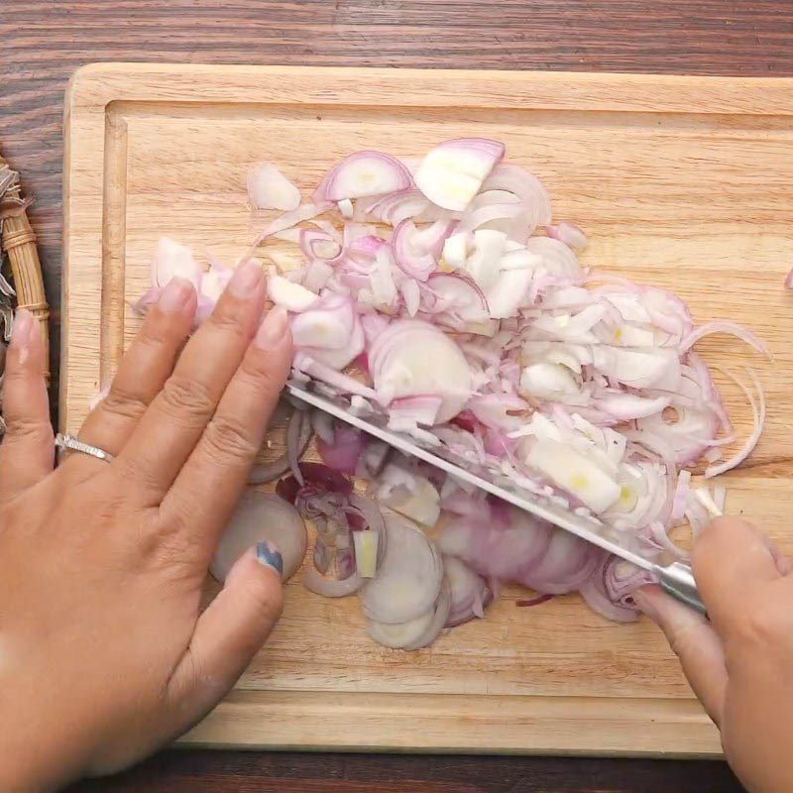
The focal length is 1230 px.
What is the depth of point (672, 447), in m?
0.414
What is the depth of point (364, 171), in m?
0.409
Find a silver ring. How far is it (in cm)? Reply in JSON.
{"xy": [81, 447], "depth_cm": 39.4}
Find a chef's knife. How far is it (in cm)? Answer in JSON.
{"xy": [515, 495], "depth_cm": 40.3}
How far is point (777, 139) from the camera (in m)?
0.418
